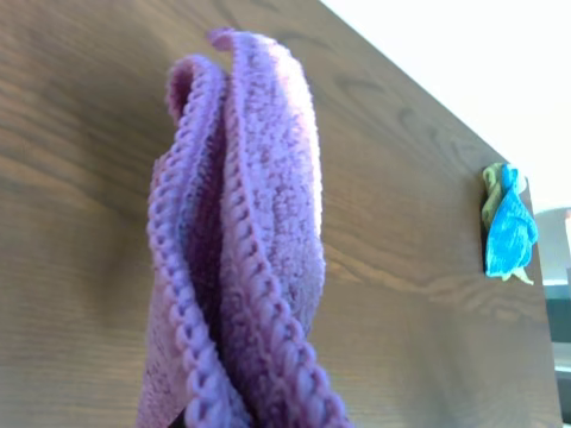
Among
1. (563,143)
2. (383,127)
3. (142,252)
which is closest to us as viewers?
(142,252)

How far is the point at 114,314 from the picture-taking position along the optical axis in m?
0.253

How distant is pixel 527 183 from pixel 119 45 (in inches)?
36.82

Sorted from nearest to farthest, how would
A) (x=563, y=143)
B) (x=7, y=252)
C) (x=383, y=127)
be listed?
(x=7, y=252) → (x=383, y=127) → (x=563, y=143)

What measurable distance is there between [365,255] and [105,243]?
29.9cm

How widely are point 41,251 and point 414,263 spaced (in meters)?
0.447

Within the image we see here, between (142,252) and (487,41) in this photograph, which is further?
(487,41)

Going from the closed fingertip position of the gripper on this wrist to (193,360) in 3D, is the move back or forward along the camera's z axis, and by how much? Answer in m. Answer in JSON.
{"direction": "back", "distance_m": 0.026}

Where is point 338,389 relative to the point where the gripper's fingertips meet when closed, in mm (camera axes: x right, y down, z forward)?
(61, 141, 293)

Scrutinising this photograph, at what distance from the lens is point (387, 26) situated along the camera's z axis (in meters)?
0.555

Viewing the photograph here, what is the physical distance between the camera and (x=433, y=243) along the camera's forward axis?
578 millimetres

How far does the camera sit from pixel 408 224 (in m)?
0.541

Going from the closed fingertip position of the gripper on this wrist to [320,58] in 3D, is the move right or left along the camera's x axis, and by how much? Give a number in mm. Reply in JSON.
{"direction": "right", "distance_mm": 51}

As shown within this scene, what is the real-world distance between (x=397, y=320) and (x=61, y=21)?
45.4 centimetres

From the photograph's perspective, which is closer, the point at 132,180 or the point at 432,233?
the point at 132,180

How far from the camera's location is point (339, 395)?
1.271ft

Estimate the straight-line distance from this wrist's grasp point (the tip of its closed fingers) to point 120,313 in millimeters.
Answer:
196

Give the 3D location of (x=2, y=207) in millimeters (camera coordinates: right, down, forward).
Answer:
(-172, -4, 219)

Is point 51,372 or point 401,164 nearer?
point 51,372

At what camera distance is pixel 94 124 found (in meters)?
0.269

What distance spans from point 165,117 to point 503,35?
1.711ft

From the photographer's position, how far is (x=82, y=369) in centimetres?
23.4

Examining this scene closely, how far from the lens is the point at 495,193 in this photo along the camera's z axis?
72.3 centimetres

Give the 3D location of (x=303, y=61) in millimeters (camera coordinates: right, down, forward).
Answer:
(20, -177, 451)

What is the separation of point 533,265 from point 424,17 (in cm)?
60.2

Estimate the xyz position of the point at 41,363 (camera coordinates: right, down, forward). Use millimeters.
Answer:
(-147, 90, 219)

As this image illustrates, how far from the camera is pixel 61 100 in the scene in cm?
25.5
